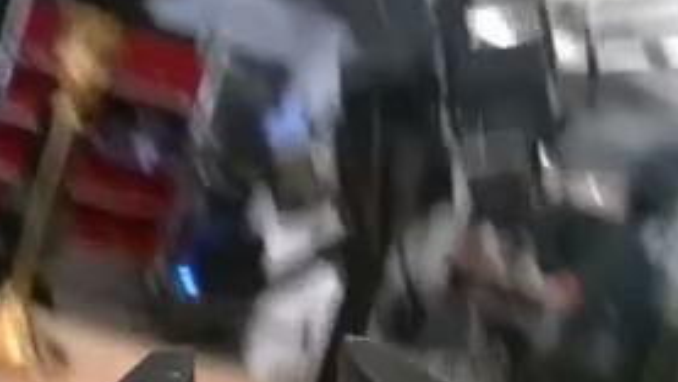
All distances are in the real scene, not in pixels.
- Euclidean distance the spot at pixel column 517, row 74 to the spot at pixel column 407, row 11: 9.4 centimetres
- camera range to the spot at pixel column 157, row 221: 465.1 centimetres
- nearer item, the spot at pixel column 245, row 72 vs the spot at pixel column 517, row 74: the spot at pixel column 517, row 74
- the spot at pixel column 407, row 11 z distance from camera: 62.2 centimetres
- range to the spot at pixel column 400, row 11: 62.4 centimetres
- the spot at pixel column 671, row 8 z distance from camera: 426.5 centimetres
- distance the spot at pixel column 157, row 221 to the spot at pixel column 245, row 72: 102.1 centimetres
